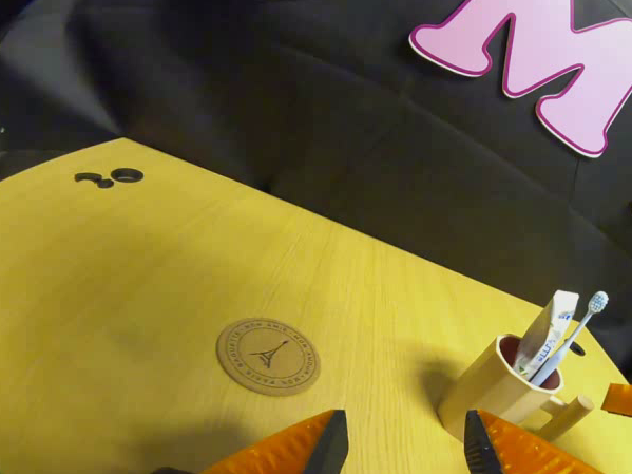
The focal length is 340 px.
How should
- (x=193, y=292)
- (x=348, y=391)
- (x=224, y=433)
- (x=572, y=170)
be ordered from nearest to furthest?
(x=224, y=433) < (x=348, y=391) < (x=193, y=292) < (x=572, y=170)

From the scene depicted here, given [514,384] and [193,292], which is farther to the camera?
[193,292]

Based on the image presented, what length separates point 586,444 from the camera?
25.6 cm

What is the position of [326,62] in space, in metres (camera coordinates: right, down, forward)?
(-0.004, -0.273, 0.416)

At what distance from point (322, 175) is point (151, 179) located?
0.899 ft

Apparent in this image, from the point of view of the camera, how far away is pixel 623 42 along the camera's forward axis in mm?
267

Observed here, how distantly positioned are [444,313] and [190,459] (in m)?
0.395

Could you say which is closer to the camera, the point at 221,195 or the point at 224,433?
the point at 224,433

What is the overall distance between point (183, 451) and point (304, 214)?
0.443 m

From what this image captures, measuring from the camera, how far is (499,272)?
548 millimetres

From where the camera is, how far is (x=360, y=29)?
37.5cm

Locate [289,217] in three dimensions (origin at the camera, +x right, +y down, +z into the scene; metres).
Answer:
(-0.043, -0.034, 0.535)

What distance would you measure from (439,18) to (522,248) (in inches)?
17.76

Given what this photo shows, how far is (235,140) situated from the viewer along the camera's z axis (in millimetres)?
522

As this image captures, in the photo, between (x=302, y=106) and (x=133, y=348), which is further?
(x=302, y=106)

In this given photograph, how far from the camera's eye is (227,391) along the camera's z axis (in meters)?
0.237

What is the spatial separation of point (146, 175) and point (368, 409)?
47.9 cm

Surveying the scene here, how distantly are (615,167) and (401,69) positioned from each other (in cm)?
38.6

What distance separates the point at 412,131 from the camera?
0.450 meters

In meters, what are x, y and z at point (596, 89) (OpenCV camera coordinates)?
(0.382, -0.271, 0.326)

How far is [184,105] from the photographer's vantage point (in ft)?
1.618

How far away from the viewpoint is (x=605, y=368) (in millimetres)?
454

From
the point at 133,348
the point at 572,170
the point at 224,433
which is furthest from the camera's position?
the point at 572,170
